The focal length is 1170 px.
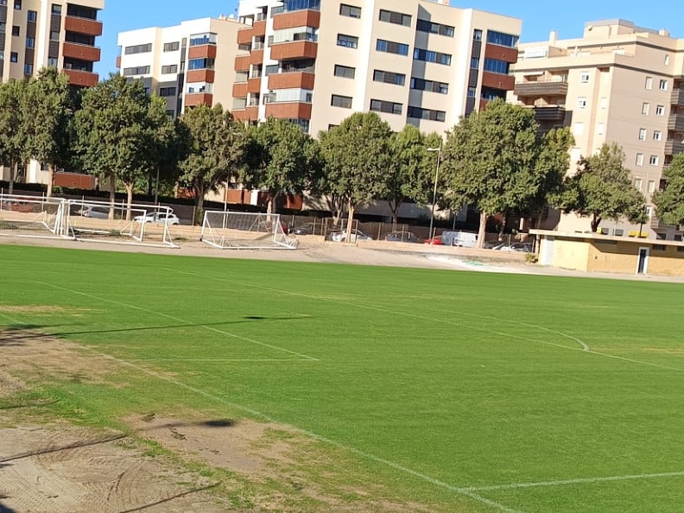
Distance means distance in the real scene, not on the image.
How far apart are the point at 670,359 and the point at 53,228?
45.2m

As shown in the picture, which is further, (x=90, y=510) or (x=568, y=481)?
(x=568, y=481)

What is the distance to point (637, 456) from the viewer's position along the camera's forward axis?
48.7ft

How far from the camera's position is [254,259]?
6077 centimetres

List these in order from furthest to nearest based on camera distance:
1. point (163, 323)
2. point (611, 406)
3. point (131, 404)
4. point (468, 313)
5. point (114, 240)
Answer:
point (114, 240), point (468, 313), point (163, 323), point (611, 406), point (131, 404)

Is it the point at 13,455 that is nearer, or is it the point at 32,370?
the point at 13,455

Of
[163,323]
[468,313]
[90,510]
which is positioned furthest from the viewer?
[468,313]

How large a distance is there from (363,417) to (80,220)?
5720 cm

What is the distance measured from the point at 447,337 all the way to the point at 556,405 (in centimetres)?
898

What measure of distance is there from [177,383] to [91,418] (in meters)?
3.21

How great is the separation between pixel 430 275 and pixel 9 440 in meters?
48.3

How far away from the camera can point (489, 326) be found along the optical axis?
3132cm

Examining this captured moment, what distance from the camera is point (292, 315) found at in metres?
29.0

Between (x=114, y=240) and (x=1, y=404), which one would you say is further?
(x=114, y=240)

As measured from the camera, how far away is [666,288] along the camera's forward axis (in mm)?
65169

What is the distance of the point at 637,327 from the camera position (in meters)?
35.1

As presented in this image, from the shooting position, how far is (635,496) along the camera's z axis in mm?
12630

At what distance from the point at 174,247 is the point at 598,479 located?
51923 millimetres

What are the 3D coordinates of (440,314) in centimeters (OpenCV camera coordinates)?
(277, 168, 3347)

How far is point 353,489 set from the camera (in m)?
11.5

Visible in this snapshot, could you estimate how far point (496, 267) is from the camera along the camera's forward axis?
251 ft

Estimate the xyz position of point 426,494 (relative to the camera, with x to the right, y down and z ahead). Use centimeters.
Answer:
(83, 237, 1162)

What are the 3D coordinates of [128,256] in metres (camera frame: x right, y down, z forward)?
(-9.43, 0.03, 51.01)
